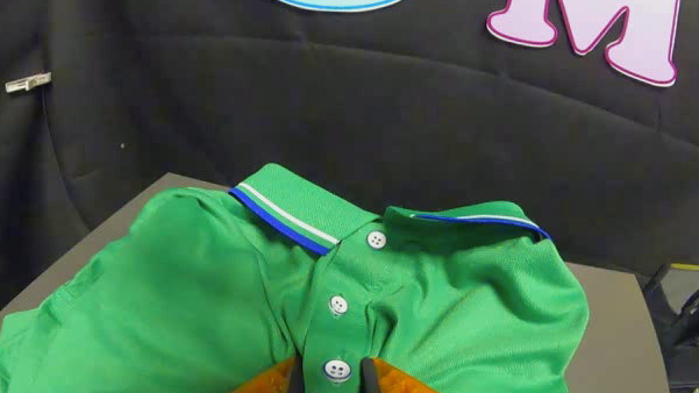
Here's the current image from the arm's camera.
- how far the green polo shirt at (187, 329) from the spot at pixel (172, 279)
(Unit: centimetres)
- ~3.0 cm.
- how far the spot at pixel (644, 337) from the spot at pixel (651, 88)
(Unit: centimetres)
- ~59.0 cm.
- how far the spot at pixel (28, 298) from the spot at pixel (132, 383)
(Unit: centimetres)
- ~12.9 cm.
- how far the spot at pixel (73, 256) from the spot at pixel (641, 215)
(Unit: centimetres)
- ~94.0 cm.
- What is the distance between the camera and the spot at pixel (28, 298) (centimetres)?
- ~16.6 cm.
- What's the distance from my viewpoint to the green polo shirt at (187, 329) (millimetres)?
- ~140 mm.
